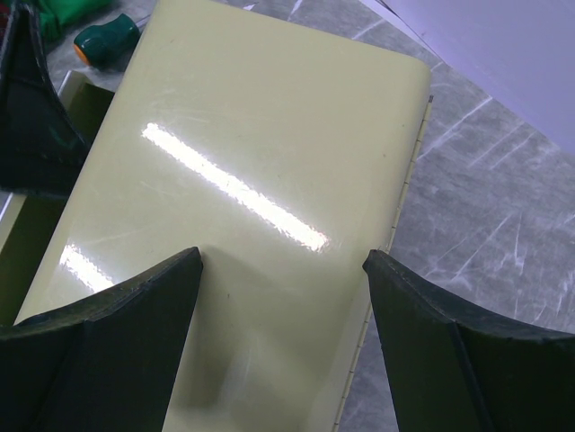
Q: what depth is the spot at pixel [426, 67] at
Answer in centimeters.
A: About 16.6 cm.
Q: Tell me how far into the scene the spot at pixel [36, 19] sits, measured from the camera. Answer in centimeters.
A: About 18.6 cm.
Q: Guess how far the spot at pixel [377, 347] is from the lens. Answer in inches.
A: About 13.7 in.
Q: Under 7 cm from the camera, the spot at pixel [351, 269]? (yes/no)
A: No.
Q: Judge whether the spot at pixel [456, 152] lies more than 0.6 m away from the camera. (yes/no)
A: No.
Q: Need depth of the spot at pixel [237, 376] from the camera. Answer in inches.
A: About 5.7 in.
